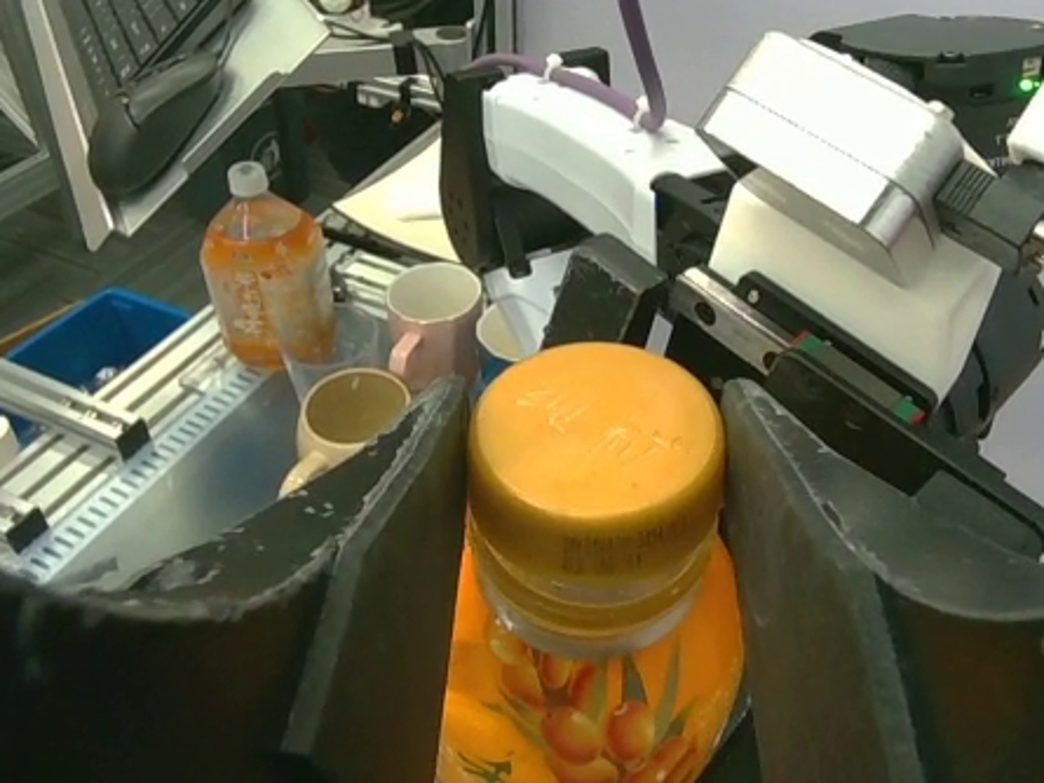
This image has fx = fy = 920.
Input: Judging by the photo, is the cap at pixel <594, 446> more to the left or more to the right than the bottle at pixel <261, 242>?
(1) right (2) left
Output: 1
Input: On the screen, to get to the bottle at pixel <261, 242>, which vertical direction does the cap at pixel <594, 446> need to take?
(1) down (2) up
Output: 2
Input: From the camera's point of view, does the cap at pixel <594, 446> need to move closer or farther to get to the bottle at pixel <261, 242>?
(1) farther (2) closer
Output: 1
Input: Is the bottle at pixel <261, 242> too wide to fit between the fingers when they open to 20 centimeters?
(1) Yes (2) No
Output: 2
